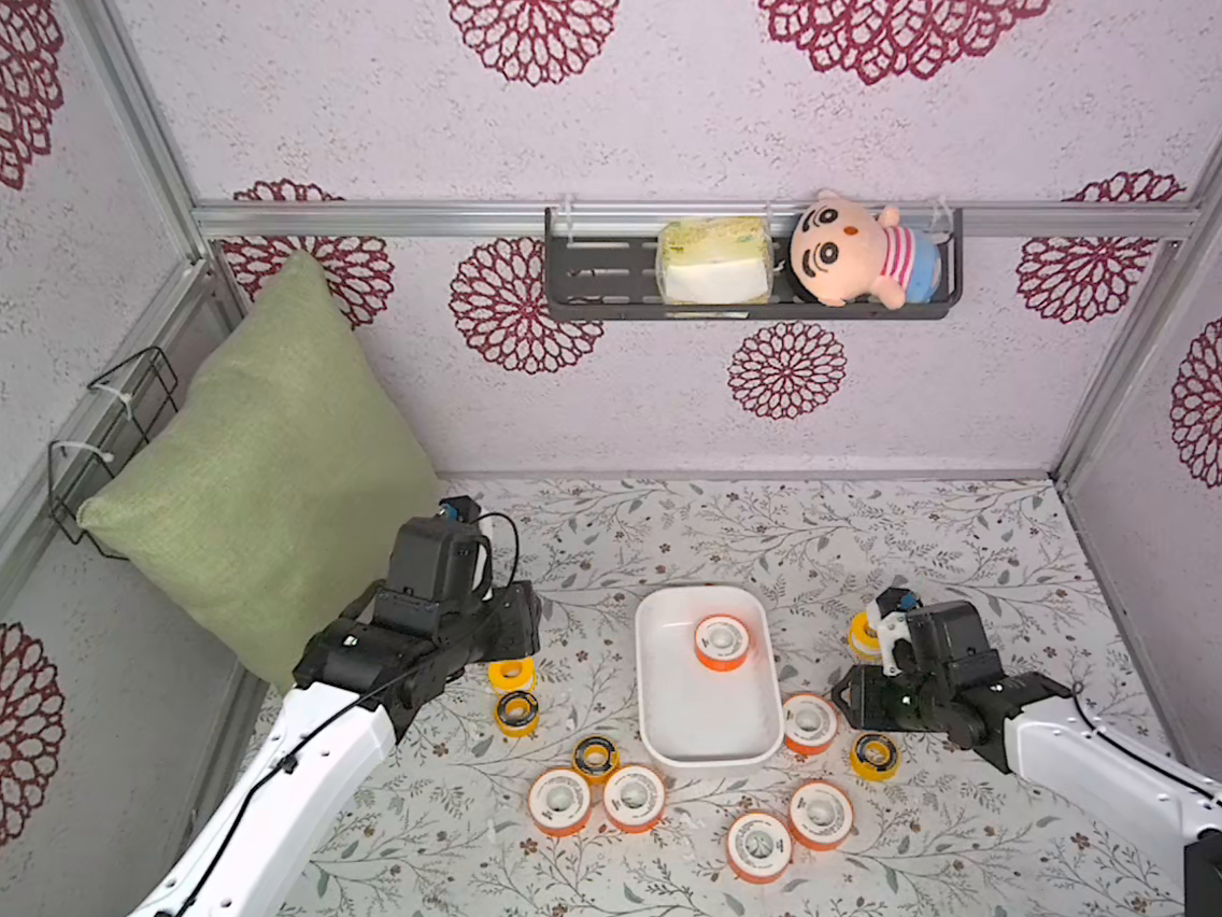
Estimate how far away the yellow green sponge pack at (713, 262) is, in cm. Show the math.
Real span ≈ 13.6 cm
Opposite edges: (654, 262), (772, 262)
Span in pixels = 772 − 654 = 118 px
Focal length ≈ 800 px
Depth = focal length × real span / span in pixels = 800 × 13.6 / 118 = 92.2 cm
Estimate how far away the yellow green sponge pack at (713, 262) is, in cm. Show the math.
Real span ≈ 10.1 cm
Opposite edges: (713, 217), (713, 306)
Span in pixels = 306 − 217 = 89 px
Depth = focal length × real span / span in pixels = 800 × 10.1 / 89 = 90.8 cm
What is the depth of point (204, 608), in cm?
79.7
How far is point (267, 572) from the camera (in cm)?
79.9
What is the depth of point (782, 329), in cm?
110.7
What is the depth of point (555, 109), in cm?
87.4
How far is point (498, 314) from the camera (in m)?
1.08
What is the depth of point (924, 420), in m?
1.23
